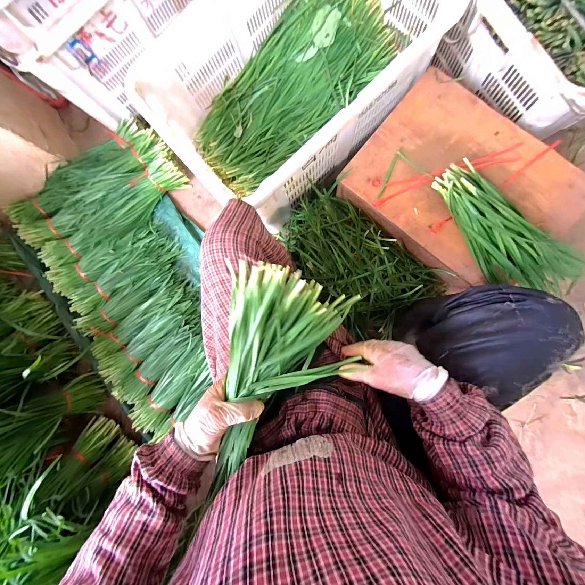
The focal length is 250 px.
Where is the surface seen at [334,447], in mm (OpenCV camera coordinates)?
(51, 191, 312)

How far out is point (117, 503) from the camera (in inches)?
12.06

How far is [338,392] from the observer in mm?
414

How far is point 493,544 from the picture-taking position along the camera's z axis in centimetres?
25.7

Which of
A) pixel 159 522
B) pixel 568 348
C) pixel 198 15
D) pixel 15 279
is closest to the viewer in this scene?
pixel 159 522

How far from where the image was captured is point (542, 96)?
506 millimetres

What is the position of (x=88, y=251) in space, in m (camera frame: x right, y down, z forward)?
(-0.712, -0.144, 0.884)

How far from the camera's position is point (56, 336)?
35.16 inches

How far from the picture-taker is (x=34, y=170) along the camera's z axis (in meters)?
0.85

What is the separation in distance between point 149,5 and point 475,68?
33.78 inches

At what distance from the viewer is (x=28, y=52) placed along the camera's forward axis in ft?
2.06

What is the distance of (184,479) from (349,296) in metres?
0.48

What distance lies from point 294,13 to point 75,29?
562 mm

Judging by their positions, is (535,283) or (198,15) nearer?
(535,283)

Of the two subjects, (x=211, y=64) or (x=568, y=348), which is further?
(x=211, y=64)

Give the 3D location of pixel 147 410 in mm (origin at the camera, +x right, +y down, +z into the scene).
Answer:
(-471, 383, 821)

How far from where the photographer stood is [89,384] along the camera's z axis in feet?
2.83

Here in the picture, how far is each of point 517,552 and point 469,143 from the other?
0.68 m

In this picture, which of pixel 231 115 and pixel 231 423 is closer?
pixel 231 423

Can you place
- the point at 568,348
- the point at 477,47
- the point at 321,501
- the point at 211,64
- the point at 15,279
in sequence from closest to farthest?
the point at 321,501 → the point at 568,348 → the point at 477,47 → the point at 211,64 → the point at 15,279

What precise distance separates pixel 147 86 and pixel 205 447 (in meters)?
0.80

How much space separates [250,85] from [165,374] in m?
0.93

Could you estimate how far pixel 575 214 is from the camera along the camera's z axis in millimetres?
538
